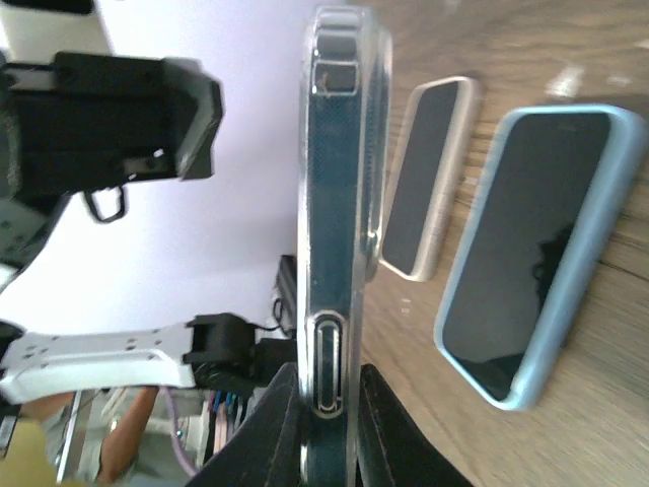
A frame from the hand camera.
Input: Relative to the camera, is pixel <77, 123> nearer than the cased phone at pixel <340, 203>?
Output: No
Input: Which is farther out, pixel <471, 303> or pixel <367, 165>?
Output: Pixel <471, 303>
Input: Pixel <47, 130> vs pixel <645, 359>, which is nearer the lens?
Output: Pixel <645, 359>
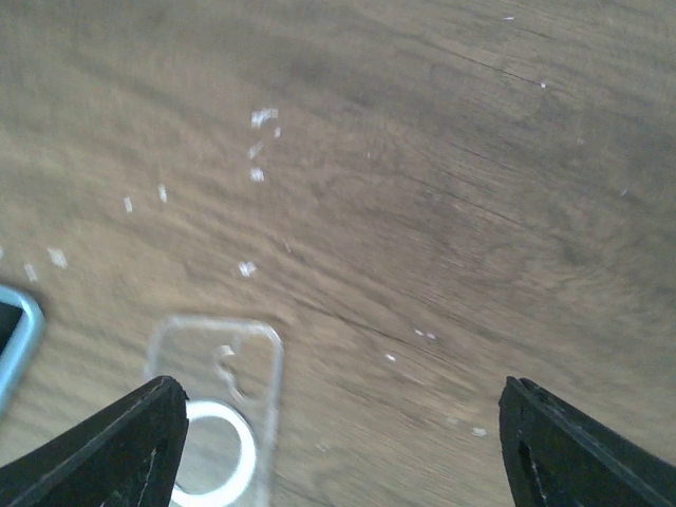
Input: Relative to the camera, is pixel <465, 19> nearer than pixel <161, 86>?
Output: No
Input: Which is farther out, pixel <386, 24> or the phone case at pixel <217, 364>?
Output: Pixel <386, 24>
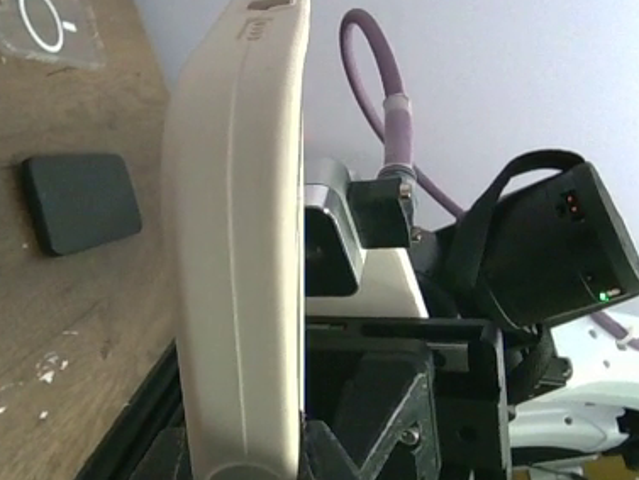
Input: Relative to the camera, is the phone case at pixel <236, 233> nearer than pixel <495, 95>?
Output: Yes
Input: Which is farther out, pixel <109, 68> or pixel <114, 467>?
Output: Pixel <109, 68>
